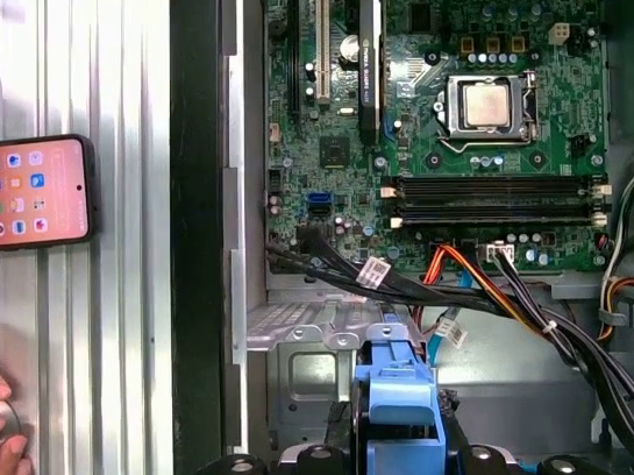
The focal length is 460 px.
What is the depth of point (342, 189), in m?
0.328
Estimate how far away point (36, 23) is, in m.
0.348
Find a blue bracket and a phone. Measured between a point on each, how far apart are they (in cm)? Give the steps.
Blue bracket: at (405, 468), depth ≈ 11.5 cm
Phone: at (43, 176), depth ≈ 33.2 cm
Difference across the image ≈ 26.5 cm
Depth difference = 33.2 - 11.5 = 21.7 cm
Straight-line distance = √(difference across the image² + depth difference²) = √(26.5² + 21.7²) = 34.3 cm
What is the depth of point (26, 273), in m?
0.345
